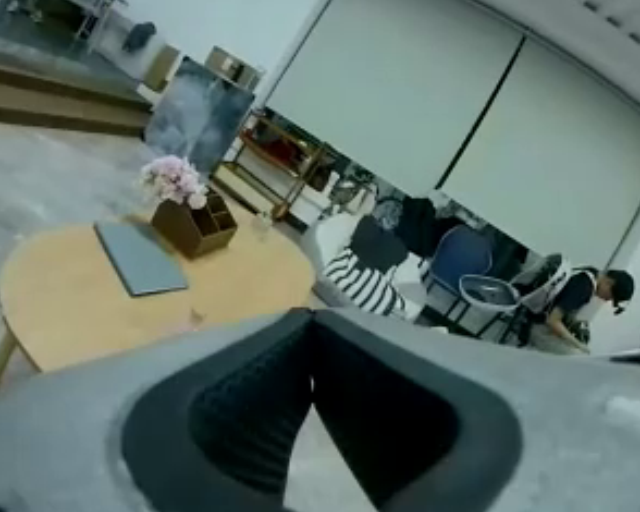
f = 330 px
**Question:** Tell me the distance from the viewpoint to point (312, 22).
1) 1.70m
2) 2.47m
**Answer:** 2) 2.47m

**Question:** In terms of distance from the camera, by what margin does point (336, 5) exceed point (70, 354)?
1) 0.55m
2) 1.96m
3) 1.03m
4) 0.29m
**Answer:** 2) 1.96m

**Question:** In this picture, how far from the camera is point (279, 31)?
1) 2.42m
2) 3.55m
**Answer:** 1) 2.42m

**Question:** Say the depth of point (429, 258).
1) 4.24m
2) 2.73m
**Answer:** 2) 2.73m

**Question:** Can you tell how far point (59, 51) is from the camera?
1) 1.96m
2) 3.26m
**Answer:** 1) 1.96m

